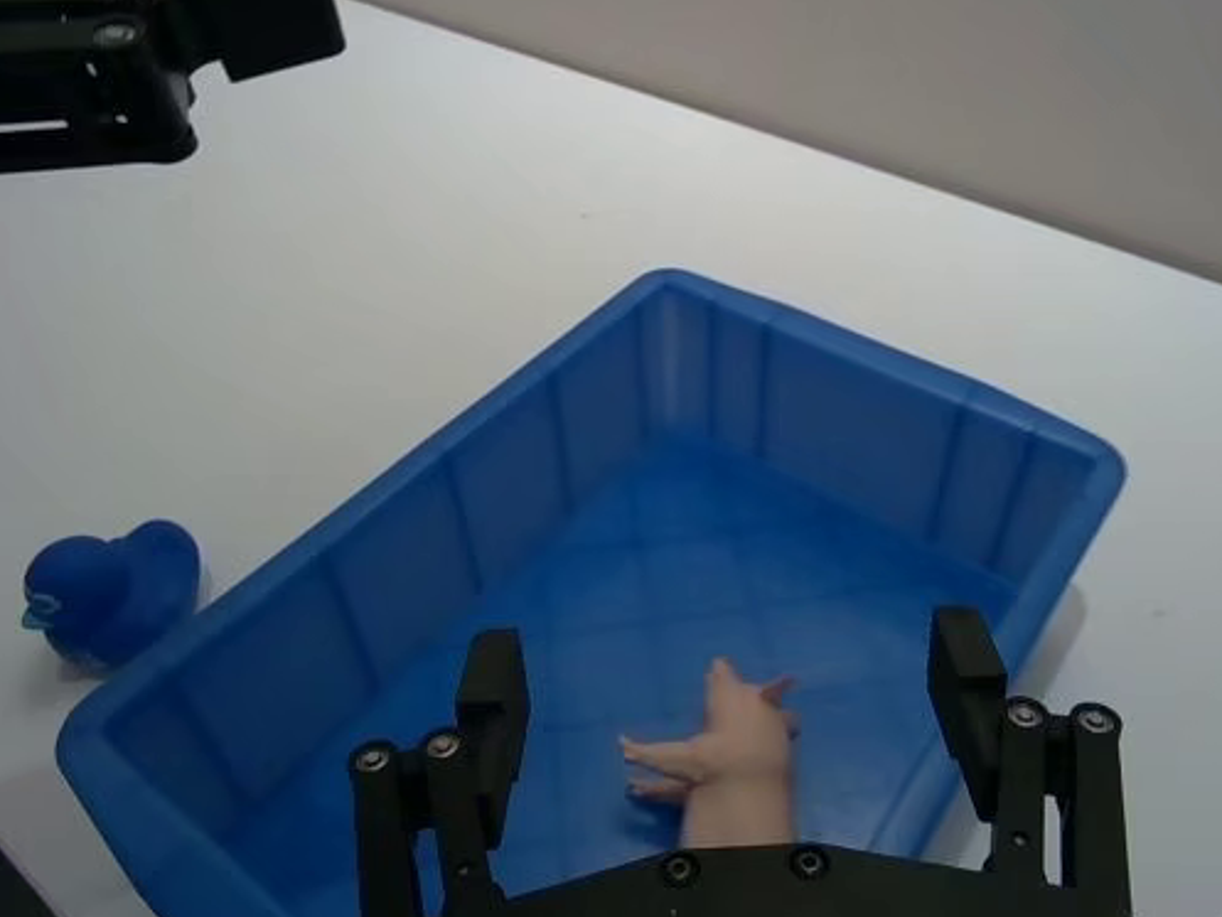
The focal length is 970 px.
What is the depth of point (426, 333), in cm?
45.6
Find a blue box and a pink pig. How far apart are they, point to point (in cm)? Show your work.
Blue box: pixel (716, 473), depth ≈ 38.0 cm
Pink pig: pixel (729, 773), depth ≈ 25.9 cm
Offset across the image ≈ 7.2 cm
Depth offset = 38.0 − 25.9 = 12.1 cm
Distance = √(offset across the image² + depth offset²) = √(7.2² + 12.1²) = 14.1 cm
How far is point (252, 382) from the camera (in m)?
0.431
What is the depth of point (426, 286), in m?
0.483
